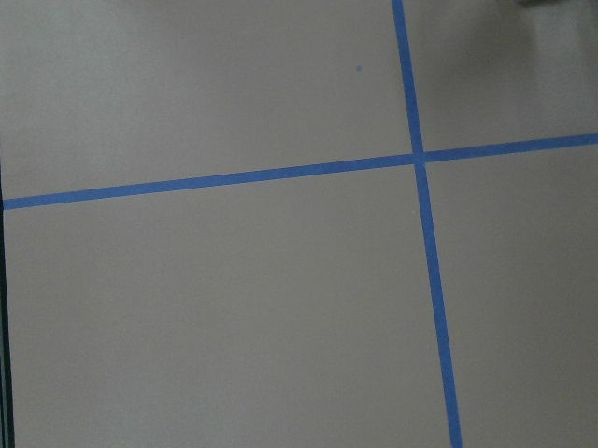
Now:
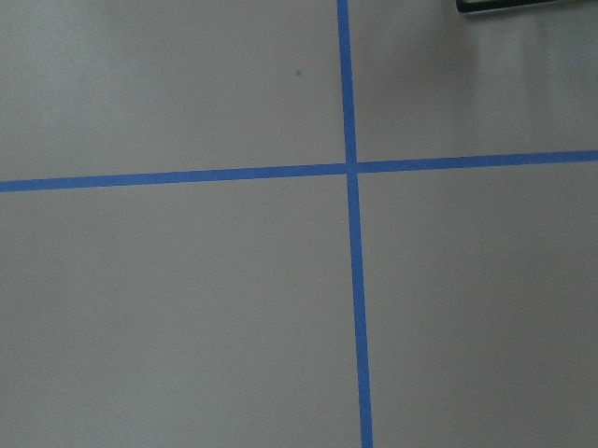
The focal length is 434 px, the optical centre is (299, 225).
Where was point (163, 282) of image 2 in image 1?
[238, 281]
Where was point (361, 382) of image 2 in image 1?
[443, 370]
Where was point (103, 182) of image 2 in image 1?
[173, 187]
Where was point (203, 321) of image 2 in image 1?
[280, 318]
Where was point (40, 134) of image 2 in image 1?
[109, 144]
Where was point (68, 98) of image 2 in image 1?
[134, 107]
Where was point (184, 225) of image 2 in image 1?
[256, 224]
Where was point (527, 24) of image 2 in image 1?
[581, 7]
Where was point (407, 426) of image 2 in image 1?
[494, 412]
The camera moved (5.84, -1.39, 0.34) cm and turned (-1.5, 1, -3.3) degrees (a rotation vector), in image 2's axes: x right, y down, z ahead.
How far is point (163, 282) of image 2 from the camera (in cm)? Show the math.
Match in image 1: (238, 281)
Lens distortion: small
With the camera's turn undone = (238, 281) rotated by (1.5, -1, 3.3) degrees = (228, 266)
Parallax in x = 228 − 163 = 65 px
Pixels from centre = 228 − 299 = -71 px
Depth = (focal length × move right − pixels from centre × move ahead) / parallax = (434 × 5.84 − (-71) × 0.34) / 65 = (2534.56 − (-24.14)) / 65 = 2558.7 / 65 = 39.4 cm
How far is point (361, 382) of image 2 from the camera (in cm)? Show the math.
Match in image 1: (443, 370)
Lens distortion: small
With the camera's turn undone = (443, 370) rotated by (1.5, -1, 3.3) degrees = (425, 364)
Parallax in x = 425 − 361 = 64 px
Pixels from centre = 425 − 299 = 126 px
Depth = (focal length × move right − pixels from centre × move ahead) / parallax = (434 × 5.84 − 126 × 0.34) / 64 = (2534.56 − 42.84) / 64 = 2491.72 / 64 = 38.9 cm
